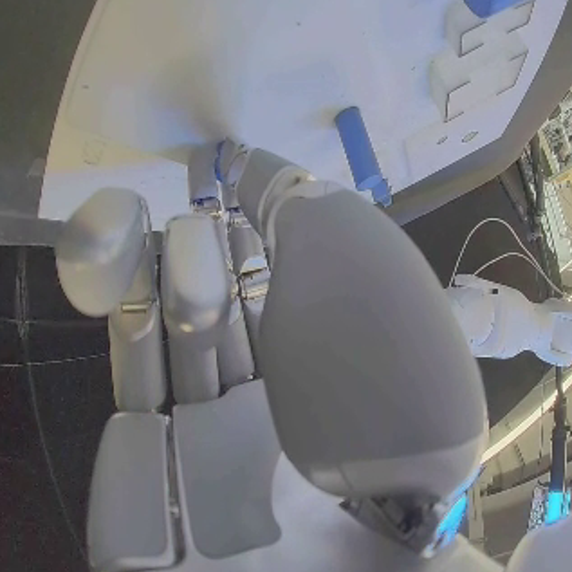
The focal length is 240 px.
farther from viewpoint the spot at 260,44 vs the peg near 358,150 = peg near 358,150
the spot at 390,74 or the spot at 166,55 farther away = spot at 390,74
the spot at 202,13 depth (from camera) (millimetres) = 61
